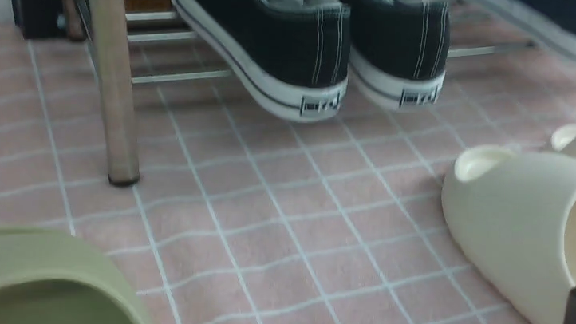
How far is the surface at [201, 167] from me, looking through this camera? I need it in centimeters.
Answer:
57.1 centimeters
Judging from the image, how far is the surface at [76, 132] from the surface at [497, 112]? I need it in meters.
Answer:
0.381 meters
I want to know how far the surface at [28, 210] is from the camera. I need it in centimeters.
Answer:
51.5 centimeters
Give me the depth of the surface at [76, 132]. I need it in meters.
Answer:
0.592 meters
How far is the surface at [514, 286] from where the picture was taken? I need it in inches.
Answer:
18.5 inches
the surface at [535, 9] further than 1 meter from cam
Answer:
nope
